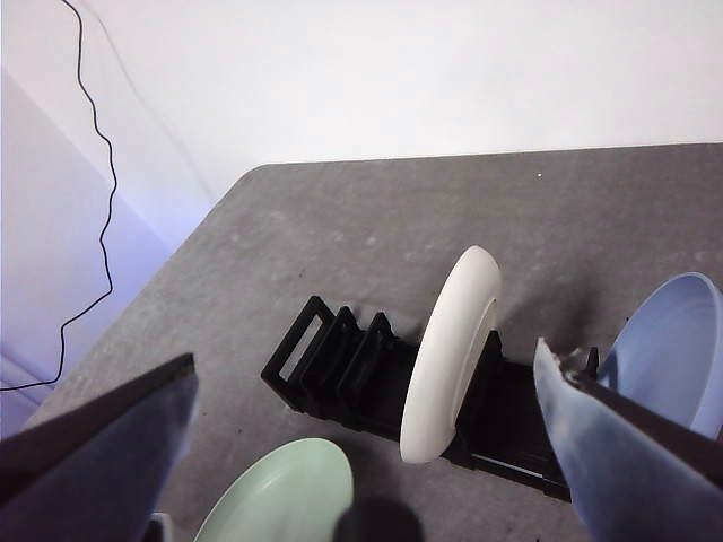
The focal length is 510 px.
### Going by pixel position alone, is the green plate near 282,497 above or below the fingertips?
below

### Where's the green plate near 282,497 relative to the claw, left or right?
left

